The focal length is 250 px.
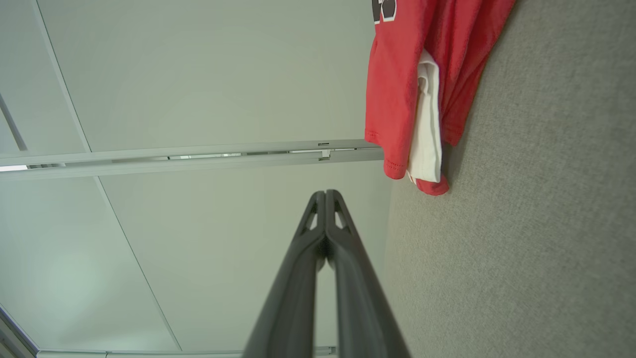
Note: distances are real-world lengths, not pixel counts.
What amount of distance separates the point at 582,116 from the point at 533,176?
3.8cm

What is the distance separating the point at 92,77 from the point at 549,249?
0.92 metres

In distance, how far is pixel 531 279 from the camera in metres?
0.14

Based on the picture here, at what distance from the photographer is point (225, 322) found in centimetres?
101.1

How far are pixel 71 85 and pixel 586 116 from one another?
95.9 cm

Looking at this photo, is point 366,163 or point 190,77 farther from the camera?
point 366,163

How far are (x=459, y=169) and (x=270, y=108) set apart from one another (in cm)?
58.2

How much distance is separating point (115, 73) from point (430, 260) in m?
0.82

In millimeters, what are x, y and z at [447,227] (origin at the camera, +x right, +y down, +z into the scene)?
(114, 46, 217)

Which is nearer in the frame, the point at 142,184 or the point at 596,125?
the point at 596,125

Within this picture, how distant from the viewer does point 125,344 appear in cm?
102.1

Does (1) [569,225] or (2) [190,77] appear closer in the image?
(1) [569,225]

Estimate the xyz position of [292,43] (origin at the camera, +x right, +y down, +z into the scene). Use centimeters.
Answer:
(-7.0, -34.4, 63.0)

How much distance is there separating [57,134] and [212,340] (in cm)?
96.3

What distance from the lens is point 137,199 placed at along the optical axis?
74.9 cm

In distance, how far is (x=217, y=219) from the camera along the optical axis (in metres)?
0.81

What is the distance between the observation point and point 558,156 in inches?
4.82

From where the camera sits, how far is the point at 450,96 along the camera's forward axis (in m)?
0.19

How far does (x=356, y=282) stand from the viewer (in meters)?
0.06

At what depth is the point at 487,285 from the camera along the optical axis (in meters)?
0.17

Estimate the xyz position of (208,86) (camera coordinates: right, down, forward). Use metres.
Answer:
(-0.297, -0.240, 0.652)

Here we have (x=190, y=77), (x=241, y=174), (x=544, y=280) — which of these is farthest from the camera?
(x=241, y=174)

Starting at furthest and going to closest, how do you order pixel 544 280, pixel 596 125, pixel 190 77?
1. pixel 190 77
2. pixel 544 280
3. pixel 596 125
